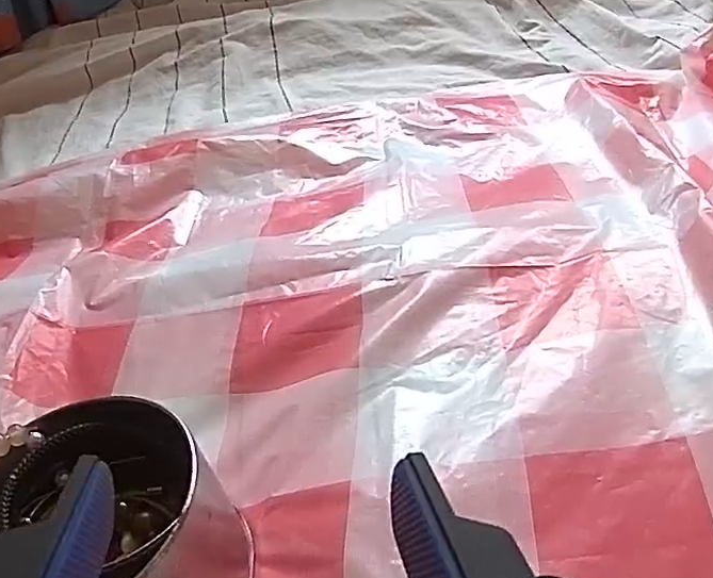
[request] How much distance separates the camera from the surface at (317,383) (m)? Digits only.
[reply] 0.253
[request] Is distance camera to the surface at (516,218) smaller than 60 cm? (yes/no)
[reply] Yes.
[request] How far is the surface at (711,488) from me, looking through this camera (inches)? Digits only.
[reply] 6.8
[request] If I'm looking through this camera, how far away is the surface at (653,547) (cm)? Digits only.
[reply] 16.5
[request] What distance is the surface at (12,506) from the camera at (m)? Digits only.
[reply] 0.200
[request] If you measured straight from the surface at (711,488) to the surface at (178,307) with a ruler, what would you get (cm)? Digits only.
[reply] 24.6
